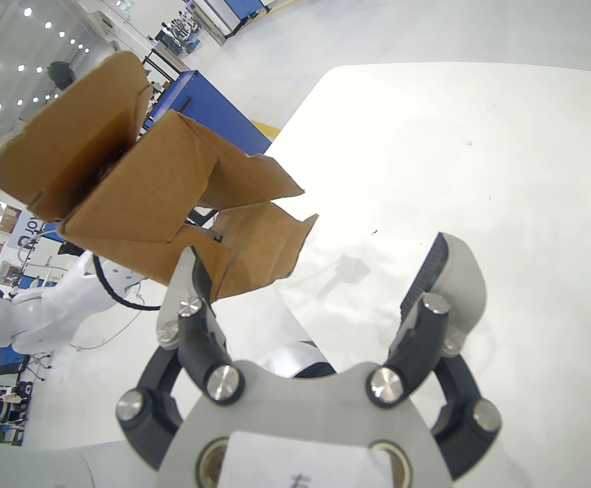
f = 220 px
In this image, the depth of the point at (488, 200) is roughly 306 millimetres.
The Euclidean distance from the point at (503, 205) to the point at (488, 200) measures 19 millimetres.
In camera coordinates, the point at (495, 18) has a depth of 1216 millimetres.
